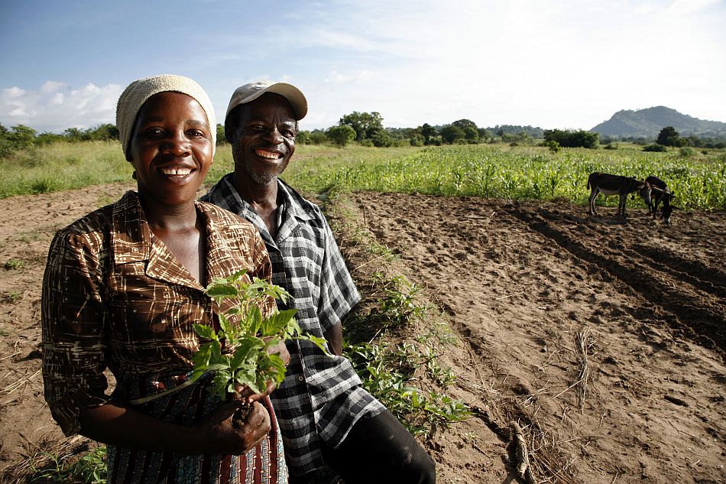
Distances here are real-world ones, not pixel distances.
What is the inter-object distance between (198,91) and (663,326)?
5270mm

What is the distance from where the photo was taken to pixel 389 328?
3650 mm

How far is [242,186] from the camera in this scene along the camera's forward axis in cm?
209

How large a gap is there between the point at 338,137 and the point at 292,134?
40.7 meters

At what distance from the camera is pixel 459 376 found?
3365 millimetres

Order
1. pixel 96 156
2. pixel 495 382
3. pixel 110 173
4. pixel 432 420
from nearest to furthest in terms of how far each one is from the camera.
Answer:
1. pixel 432 420
2. pixel 495 382
3. pixel 110 173
4. pixel 96 156

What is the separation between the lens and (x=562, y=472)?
2623 mm

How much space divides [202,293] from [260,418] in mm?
390

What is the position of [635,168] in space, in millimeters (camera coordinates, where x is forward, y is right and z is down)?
(15164, 10034, -2702)

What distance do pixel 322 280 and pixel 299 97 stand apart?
90 cm

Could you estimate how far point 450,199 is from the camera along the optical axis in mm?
11078

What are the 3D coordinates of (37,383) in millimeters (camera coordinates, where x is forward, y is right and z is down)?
(3418, -2699, 1174)

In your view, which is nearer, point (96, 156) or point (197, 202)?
point (197, 202)

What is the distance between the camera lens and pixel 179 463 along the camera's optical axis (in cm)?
116

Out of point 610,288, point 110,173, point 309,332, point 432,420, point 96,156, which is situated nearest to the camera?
point 309,332

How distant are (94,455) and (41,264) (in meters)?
4.79

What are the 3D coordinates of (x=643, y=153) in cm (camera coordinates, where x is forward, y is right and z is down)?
(3141, 2136, -676)

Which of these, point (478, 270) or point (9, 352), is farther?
point (478, 270)

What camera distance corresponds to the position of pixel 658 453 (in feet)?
9.32

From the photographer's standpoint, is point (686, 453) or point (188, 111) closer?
point (188, 111)

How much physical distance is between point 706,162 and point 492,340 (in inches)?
934

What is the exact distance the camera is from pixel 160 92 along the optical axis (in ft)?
3.98

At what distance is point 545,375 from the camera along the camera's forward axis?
143 inches
